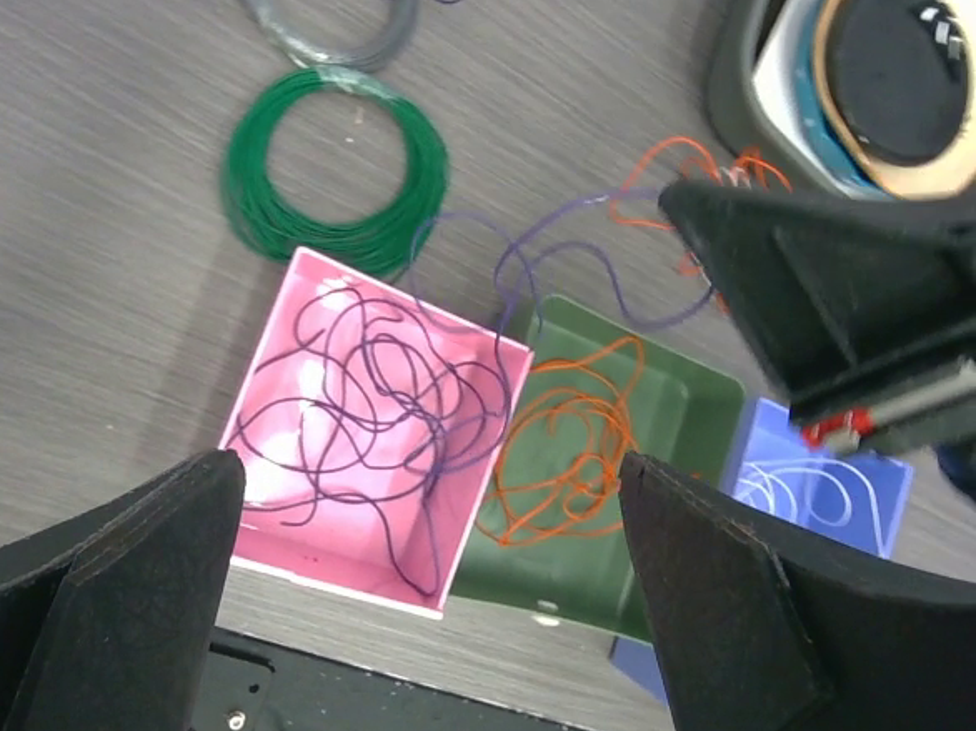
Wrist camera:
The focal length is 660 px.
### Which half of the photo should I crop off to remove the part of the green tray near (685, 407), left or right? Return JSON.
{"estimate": "right"}

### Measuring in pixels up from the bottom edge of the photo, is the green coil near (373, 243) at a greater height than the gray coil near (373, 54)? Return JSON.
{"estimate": "no"}

